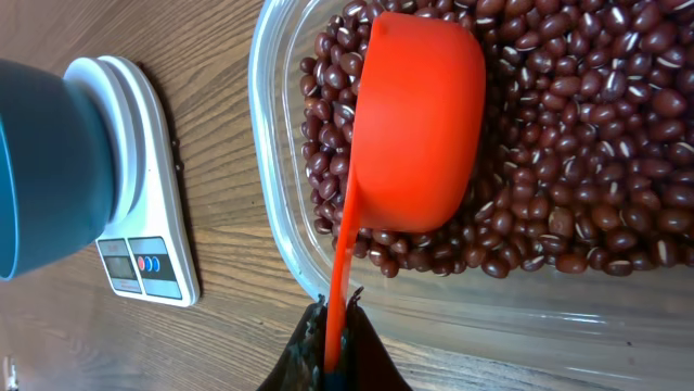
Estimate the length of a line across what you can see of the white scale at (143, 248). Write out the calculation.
Physical size: about 21.0 cm
Opposite edges: (106, 57), (154, 301)
Size in the image = sqrt((154 - 106)^2 + (301 - 57)^2) = 249 px
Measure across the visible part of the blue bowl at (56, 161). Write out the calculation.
Physical size: about 13.3 cm
Opposite edges: (57, 77), (57, 260)
Size in the image = 260 - 77 = 183 px
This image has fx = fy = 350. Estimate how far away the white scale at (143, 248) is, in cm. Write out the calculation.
Distance = focal length * physical size / size in the image = 350 * 21.0 / 249 = 29.5 cm
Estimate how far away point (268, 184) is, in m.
0.120
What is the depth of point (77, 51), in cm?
38.7
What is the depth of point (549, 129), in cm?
10.1
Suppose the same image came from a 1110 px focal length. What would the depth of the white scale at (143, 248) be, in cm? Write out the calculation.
Distance = focal length * physical size / size in the image = 1110 * 21.0 / 249 = 93.6 cm
